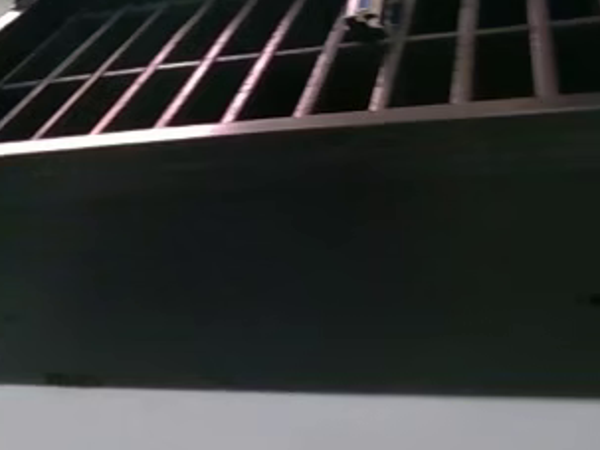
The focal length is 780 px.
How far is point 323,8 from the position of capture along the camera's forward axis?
0.56 m

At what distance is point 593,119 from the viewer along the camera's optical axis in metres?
0.28

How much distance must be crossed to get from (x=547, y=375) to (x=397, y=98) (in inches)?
6.16

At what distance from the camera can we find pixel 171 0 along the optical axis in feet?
2.05

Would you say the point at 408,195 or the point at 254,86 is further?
the point at 254,86

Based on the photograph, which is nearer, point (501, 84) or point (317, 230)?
point (317, 230)

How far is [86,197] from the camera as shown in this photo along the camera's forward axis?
1.166 feet

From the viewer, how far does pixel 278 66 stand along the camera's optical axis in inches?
18.21

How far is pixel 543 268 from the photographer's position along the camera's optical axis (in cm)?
32.1

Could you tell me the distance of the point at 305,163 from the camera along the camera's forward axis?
31.8 cm

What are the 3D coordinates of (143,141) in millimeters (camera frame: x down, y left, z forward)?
(-35, 67, 332)

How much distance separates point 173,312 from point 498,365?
15.8cm

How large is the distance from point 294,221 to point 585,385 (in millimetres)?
151

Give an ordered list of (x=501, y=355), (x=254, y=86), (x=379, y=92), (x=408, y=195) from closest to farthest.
(x=408, y=195)
(x=501, y=355)
(x=379, y=92)
(x=254, y=86)

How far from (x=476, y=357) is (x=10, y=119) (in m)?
0.30

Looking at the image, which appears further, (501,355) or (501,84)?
(501,84)

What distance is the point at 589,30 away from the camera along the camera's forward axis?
16.49 inches

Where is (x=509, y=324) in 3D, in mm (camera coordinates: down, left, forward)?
(43, -91, 341)

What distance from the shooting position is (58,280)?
393mm

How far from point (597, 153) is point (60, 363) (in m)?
0.30

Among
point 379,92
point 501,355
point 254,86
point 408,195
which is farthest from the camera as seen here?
point 254,86

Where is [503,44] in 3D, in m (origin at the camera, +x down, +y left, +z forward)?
(-0.096, -0.108, 0.428)

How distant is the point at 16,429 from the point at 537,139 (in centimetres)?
31.7
